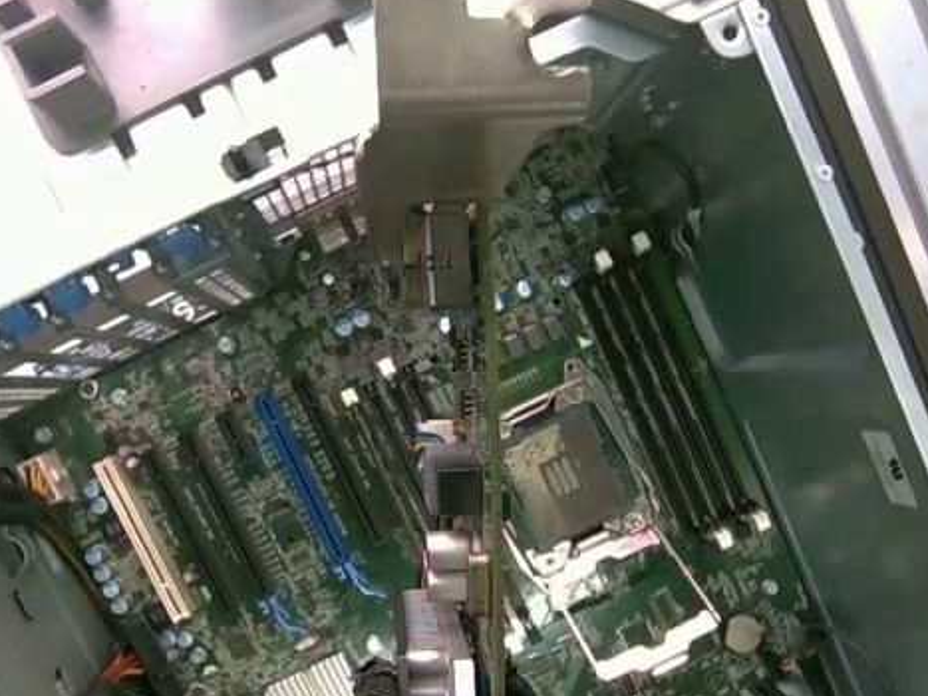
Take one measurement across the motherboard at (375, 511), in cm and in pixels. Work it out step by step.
Physical span ≈ 31.8 cm
Edges: (111, 610), (716, 384)
Apparent span = √((716 − 111)² + (610 − 384)²) = 646 px
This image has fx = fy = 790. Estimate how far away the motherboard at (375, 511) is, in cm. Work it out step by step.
Depth = focal length × physical span ÷ apparent span = 790 × 31.8 ÷ 646 = 38.9 cm
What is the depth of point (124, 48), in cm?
38.1
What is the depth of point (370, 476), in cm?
38.5
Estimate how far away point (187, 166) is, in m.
0.228
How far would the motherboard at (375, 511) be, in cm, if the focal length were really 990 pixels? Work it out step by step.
Depth = focal length × physical span ÷ apparent span = 990 × 31.8 ÷ 646 = 48.7 cm
